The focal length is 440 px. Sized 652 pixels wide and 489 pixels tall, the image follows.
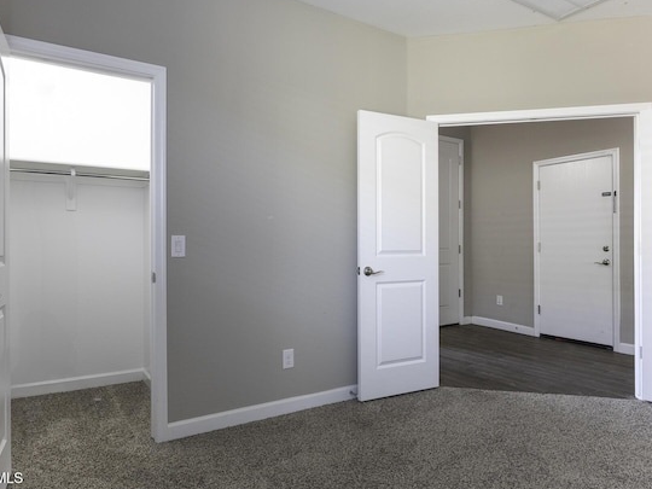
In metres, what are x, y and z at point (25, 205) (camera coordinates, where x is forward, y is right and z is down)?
(3.02, -2.07, -0.27)

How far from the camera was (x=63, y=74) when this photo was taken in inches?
121

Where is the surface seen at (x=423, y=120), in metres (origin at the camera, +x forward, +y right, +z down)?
(3.29, 0.73, -0.93)

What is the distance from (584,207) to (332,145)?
321 cm

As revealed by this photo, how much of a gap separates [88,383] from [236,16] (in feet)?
9.00

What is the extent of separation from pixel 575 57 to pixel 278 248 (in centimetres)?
251

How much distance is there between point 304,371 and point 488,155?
13.4 ft

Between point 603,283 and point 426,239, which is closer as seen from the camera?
point 426,239

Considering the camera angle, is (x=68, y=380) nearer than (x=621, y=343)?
Yes

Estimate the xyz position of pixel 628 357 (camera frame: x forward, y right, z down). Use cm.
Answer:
(418, 286, 107)

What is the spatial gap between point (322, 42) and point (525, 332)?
13.4 ft

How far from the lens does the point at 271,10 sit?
2.76 m

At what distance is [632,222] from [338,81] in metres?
3.32

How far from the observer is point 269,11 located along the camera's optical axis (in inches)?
109

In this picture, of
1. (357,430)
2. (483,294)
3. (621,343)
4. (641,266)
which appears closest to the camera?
(357,430)

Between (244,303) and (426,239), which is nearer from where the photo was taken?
(244,303)

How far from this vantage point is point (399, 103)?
11.0 ft

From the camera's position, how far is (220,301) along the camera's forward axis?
102 inches

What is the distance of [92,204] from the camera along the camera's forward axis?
10.7ft

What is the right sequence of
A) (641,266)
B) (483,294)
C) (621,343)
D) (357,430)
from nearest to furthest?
(357,430), (641,266), (621,343), (483,294)

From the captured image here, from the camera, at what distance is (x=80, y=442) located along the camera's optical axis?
2.35 m

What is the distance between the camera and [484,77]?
10.7 feet

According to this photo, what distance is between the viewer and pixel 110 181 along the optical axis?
3.29m
